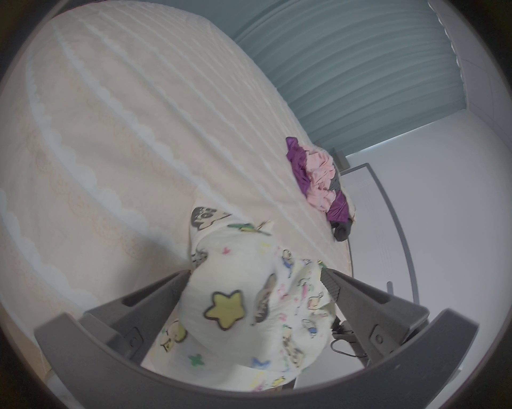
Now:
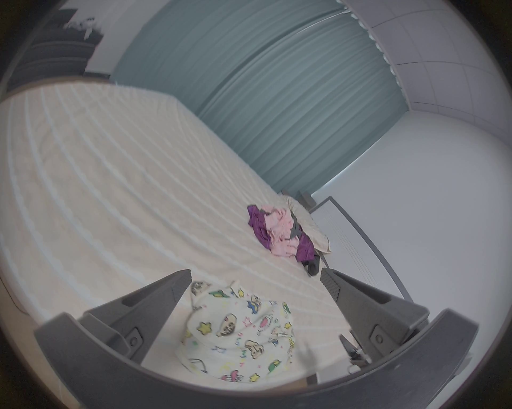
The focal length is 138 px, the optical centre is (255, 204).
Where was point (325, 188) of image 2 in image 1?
[363, 153]
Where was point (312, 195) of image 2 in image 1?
[347, 156]
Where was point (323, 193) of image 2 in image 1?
[360, 158]
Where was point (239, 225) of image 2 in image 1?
[276, 152]
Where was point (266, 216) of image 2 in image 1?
[308, 155]
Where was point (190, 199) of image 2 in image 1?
[216, 97]
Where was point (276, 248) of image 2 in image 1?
[314, 196]
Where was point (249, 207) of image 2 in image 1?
[288, 138]
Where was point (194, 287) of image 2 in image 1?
[198, 215]
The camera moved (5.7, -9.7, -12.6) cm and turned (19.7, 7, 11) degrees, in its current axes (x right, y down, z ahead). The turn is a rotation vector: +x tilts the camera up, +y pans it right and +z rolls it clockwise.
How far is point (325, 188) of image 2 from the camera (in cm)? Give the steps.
Same point in image 1: (363, 153)
Lens distortion: too large to triangulate
Estimated depth ≈ 177.1 cm
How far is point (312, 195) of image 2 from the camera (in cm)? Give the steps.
Same point in image 1: (347, 156)
Lens distortion: too large to triangulate
Estimated depth ≈ 190.1 cm
